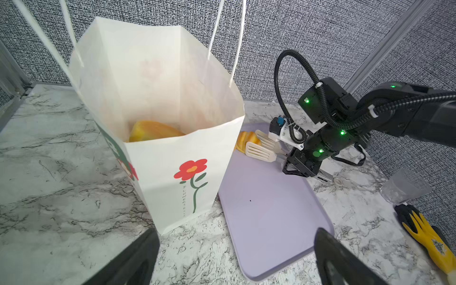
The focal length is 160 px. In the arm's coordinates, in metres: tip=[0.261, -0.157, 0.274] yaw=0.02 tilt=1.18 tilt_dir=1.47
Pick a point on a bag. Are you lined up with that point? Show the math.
Bag: at (141, 72)
Spot straight below the gripper: (193, 270)
Error right in the image ≈ -0.138 m
Error up in the image ≈ 0.234 m
Image right, in the arm's axes = (cos(yaw), sin(yaw)) = (cos(0.02), sin(0.02)) = (1.000, 0.020)
Image up, in the arm's axes = (-sin(yaw), cos(yaw)) = (-0.020, 1.000)
Move = error right · image right + error up · image up = -0.138 · (1.000, 0.020) + 0.234 · (-0.020, 1.000) = (-0.143, 0.231) m
Goal = tip + move = (0.261, -0.157) + (-0.143, 0.231) = (0.118, 0.074) m
Distance to move = √((-0.143)² + 0.231²) = 0.272 m
Lined up (within 0.02 m)? 0.272 ≥ 0.02, so no
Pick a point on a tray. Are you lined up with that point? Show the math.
Tray: at (274, 213)
Spot straight below the gripper: (193, 270)
Error right in the image ≈ 0.179 m
Error up in the image ≈ 0.109 m
Image right, in the arm's axes = (cos(yaw), sin(yaw)) = (cos(0.02), sin(0.02)) = (1.000, 0.020)
Image up, in the arm's axes = (-sin(yaw), cos(yaw)) = (-0.020, 1.000)
Move = error right · image right + error up · image up = 0.179 · (1.000, 0.020) + 0.109 · (-0.020, 1.000) = (0.177, 0.113) m
Goal = tip + move = (0.261, -0.157) + (0.177, 0.113) = (0.438, -0.044) m
Distance to move = √(0.177² + 0.113²) = 0.210 m
Lined up (within 0.02 m)? 0.210 ≥ 0.02, so no
